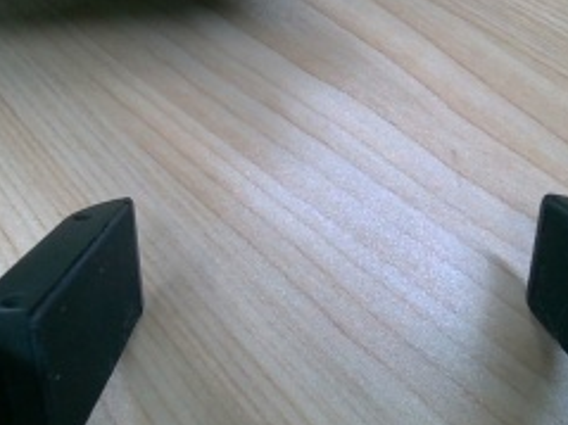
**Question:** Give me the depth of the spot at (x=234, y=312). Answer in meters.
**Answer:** 0.103 m

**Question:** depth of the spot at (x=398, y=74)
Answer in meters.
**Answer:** 0.130 m

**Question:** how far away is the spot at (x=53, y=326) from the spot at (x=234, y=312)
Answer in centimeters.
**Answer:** 4.6 cm

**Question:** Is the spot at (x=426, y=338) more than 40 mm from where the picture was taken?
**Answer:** Yes

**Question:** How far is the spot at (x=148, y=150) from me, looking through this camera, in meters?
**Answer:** 0.120 m

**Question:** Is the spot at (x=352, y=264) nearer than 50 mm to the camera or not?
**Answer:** No

